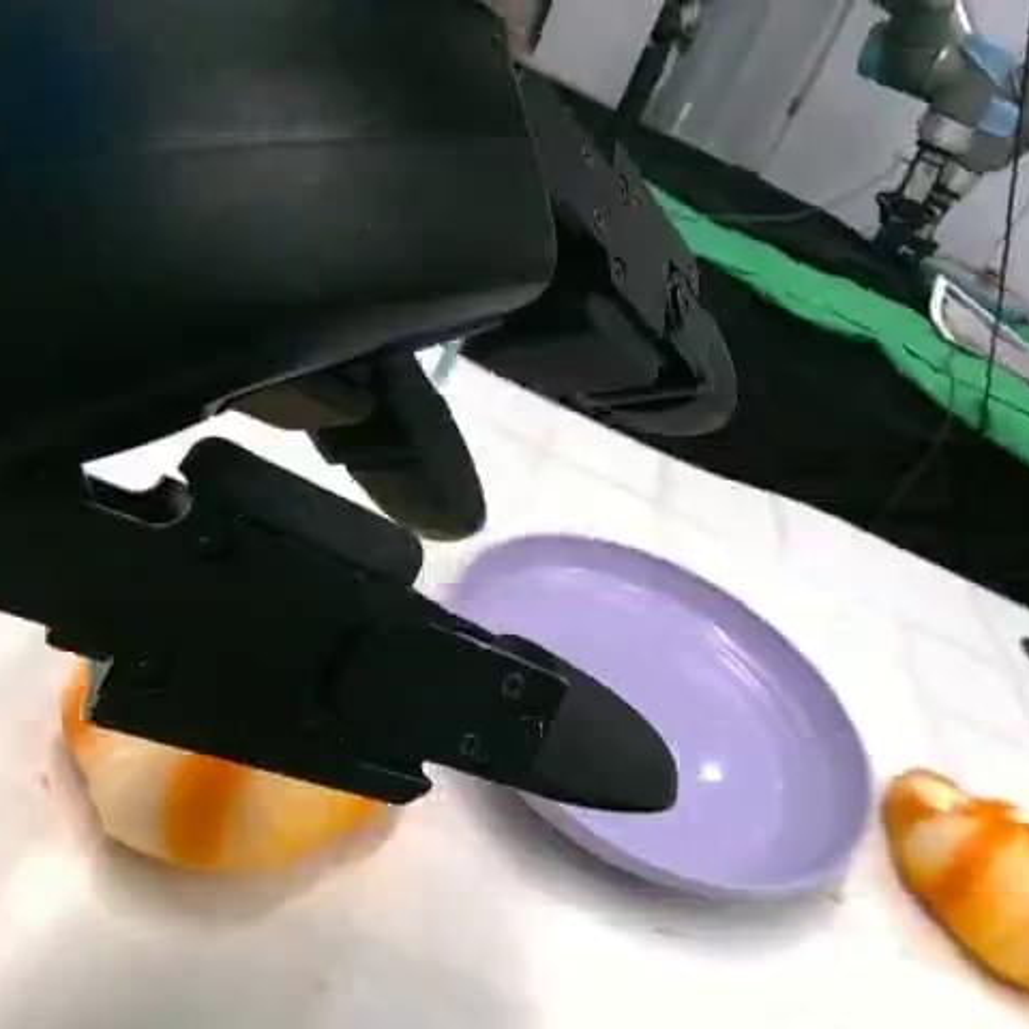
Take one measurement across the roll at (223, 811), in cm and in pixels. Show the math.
Actual size ≈ 8.4 cm
Edges: (63, 735), (324, 859)
Size in pixels = √((324 − 63)² + (859 − 735)²) = 289 px
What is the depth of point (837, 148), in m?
1.753
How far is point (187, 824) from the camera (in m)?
0.219
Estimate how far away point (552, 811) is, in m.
0.283
